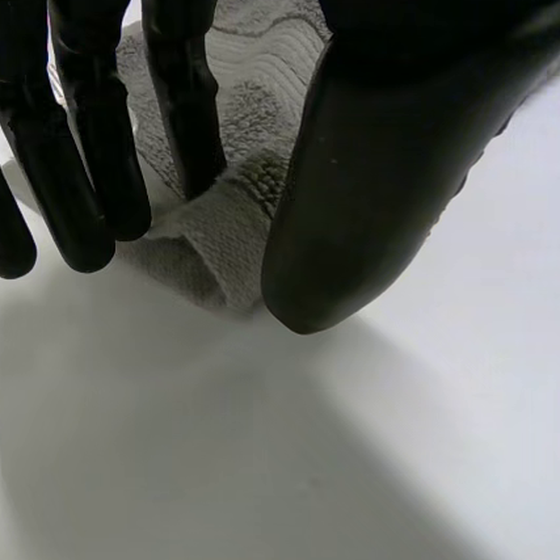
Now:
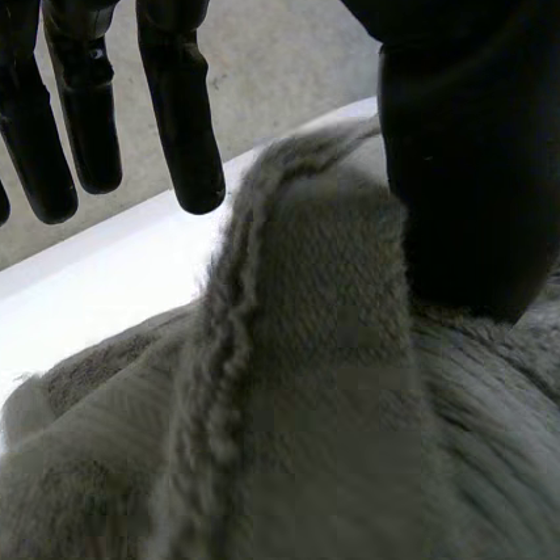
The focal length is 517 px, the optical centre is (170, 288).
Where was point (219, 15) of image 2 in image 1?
out of view
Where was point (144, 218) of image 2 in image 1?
out of view
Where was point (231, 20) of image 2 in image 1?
out of view
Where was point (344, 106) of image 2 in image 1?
out of view
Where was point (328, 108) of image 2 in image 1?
out of view
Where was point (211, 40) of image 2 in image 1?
out of view
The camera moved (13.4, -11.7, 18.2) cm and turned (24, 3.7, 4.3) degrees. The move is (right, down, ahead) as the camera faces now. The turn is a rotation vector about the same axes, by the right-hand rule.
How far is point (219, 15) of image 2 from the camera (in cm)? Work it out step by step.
Same point in image 1: out of view, so can't triangulate
Depth by eye ≈ 69.7 cm
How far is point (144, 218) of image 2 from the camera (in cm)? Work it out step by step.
Same point in image 1: out of view, so can't triangulate
Depth by eye ≈ 58.0 cm
